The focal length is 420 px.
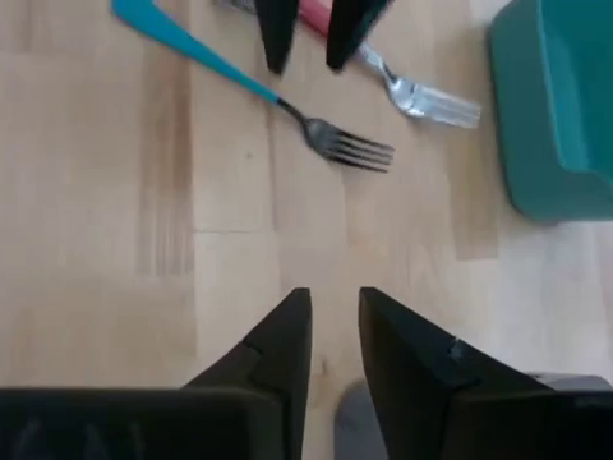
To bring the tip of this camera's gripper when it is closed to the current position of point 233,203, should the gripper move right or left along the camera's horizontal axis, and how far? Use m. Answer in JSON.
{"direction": "left", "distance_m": 0.045}

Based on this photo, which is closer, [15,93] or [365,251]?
[15,93]

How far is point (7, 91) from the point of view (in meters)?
0.170

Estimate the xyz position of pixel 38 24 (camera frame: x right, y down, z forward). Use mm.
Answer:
(-120, -92, 180)

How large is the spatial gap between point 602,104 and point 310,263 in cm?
33.6

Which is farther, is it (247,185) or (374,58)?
(374,58)

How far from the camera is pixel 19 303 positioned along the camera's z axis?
16.0 cm

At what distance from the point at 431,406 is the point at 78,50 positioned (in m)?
0.207

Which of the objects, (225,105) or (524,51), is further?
(524,51)

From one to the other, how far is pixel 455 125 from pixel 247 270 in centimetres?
19.9

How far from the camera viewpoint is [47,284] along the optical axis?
0.544 feet

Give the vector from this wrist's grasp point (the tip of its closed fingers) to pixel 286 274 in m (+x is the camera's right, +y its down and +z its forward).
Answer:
(-0.018, 0.005, 0.112)

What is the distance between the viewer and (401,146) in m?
0.280

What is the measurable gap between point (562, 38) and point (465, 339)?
0.301m

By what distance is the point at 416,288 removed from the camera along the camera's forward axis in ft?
0.875

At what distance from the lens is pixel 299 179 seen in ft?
0.775

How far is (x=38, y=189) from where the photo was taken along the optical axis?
6.69 inches

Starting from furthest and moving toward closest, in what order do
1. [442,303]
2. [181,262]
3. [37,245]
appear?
[442,303], [181,262], [37,245]

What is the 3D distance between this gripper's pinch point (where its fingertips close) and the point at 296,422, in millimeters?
42

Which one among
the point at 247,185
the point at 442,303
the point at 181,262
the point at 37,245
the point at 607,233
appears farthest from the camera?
the point at 607,233

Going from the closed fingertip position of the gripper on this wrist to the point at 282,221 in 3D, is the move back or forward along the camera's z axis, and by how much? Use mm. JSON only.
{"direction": "forward", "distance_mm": 117}

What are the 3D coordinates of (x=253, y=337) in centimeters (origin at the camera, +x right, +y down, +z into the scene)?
(-1.0, 1.9, 7.4)

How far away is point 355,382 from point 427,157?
0.159 m

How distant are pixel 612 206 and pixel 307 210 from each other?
204 millimetres

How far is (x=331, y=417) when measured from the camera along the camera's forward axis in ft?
0.726

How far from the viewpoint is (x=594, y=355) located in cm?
35.4

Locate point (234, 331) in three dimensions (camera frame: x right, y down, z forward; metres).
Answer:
(-0.036, 0.050, 0.202)
